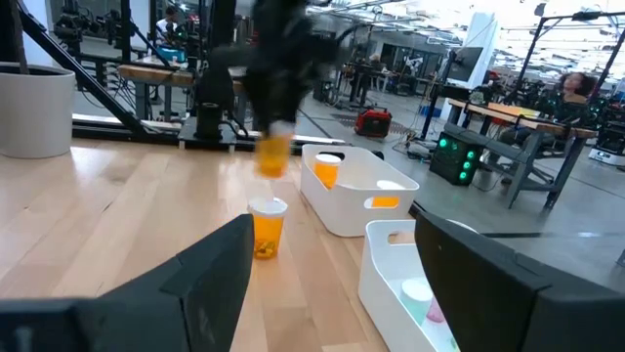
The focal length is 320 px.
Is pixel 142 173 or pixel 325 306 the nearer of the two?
pixel 325 306

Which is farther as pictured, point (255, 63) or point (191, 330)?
point (255, 63)

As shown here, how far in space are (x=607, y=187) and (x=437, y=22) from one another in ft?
9.865

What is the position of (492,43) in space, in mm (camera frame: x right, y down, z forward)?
(1962, -1446, 3402)

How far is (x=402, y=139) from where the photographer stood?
4.232 metres

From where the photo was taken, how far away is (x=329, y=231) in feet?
1.549

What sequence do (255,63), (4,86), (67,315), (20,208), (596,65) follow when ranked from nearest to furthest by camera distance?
(67,315) < (255,63) < (20,208) < (4,86) < (596,65)

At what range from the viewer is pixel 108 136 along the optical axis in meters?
0.648

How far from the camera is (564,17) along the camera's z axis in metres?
3.382

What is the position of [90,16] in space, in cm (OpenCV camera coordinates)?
(-182.8, -131.6, 256.4)

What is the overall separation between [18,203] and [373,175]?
1.720 ft

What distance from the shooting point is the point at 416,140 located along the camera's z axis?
3866 mm

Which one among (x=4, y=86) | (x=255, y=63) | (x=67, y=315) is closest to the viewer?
(x=67, y=315)

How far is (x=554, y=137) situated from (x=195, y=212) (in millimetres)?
3306

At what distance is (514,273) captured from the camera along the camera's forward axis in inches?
2.51

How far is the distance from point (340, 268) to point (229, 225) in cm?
31.9

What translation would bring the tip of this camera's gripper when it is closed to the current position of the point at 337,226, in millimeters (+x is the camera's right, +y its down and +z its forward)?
(26, 55, 353)

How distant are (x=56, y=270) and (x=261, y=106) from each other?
0.856 feet

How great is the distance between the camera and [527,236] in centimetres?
238.6

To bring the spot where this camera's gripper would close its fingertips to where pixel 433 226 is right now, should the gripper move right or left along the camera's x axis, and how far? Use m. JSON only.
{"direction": "right", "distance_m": 0.026}

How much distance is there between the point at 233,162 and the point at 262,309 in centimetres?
39.9

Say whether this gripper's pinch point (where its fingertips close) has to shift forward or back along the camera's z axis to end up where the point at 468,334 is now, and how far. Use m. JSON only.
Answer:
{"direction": "back", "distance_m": 0.030}

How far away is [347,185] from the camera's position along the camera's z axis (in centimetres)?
63.7

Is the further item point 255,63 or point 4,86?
point 4,86

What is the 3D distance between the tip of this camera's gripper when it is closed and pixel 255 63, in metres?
0.260

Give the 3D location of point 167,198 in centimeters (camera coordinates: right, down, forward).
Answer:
(-21.8, 3.2, 47.1)

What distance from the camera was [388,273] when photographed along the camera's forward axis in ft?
1.250
